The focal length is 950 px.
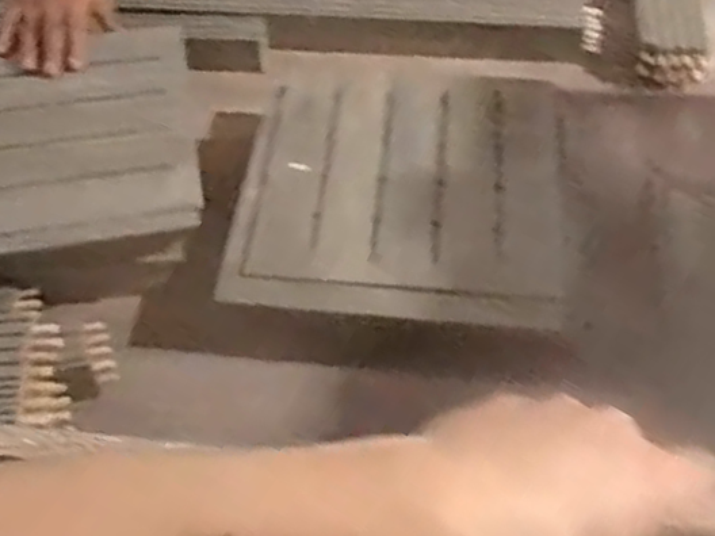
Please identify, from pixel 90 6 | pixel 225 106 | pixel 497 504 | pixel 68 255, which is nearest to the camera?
pixel 497 504

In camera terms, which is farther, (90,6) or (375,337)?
(90,6)

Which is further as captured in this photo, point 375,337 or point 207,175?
point 207,175

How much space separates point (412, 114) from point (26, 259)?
43.7 cm

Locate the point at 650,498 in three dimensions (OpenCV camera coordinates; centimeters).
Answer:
(10.2, 8.0, 33.8)

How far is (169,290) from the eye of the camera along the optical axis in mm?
932

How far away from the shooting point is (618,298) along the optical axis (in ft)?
3.013

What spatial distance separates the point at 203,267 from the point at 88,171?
0.145 meters

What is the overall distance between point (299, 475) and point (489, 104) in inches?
31.63

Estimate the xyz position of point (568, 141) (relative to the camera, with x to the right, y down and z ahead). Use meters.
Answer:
(0.223, -0.134, 1.024)

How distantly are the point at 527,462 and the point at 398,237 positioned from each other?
60.5 cm

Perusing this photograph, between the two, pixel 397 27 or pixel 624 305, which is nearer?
pixel 624 305

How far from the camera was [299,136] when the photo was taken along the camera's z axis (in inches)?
40.35

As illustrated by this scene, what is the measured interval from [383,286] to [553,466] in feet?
1.887

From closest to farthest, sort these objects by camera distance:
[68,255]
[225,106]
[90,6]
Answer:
1. [68,255]
2. [90,6]
3. [225,106]

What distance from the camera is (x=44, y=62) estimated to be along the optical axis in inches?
40.74

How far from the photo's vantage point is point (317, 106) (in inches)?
41.91

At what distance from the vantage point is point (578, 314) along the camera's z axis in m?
0.905

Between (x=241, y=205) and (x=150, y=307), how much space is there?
0.451 feet

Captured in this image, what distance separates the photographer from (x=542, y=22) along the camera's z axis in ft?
4.306

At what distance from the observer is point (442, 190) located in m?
0.967

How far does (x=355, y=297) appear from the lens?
2.949 feet

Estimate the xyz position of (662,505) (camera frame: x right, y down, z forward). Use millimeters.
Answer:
(107, 84, 342)
